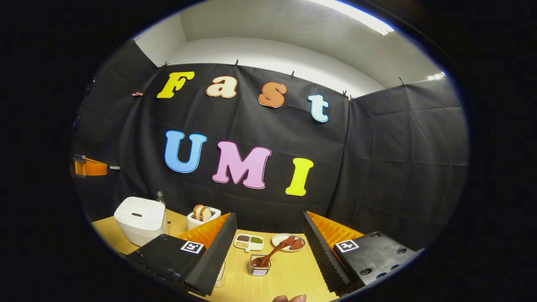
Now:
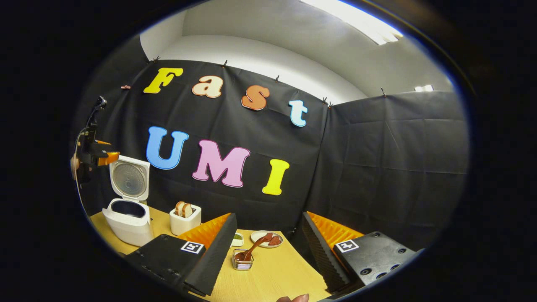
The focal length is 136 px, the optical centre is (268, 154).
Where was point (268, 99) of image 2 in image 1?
[286, 95]
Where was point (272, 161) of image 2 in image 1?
[294, 160]
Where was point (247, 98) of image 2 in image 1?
[264, 96]
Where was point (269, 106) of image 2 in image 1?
[287, 103]
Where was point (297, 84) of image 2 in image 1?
[314, 79]
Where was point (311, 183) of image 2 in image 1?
[337, 182]
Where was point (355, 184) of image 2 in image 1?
[382, 182]
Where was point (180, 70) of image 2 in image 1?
[191, 73]
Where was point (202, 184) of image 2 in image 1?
[222, 186]
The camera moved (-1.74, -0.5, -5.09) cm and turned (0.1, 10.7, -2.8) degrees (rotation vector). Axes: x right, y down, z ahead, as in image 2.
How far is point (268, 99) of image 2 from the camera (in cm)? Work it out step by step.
Same point in image 1: (286, 95)
Lens distortion: too large to triangulate
Depth by eye ≈ 108.2 cm
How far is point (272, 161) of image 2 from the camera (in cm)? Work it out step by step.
Same point in image 1: (294, 160)
Lens distortion: small
With the camera's turn undone = (294, 160) rotated by (-0.1, -10.7, 2.8) degrees = (268, 161)
Parallax in x = 268 - 272 = -4 px, too small to triangulate
Depth by eye ≈ 103.4 cm
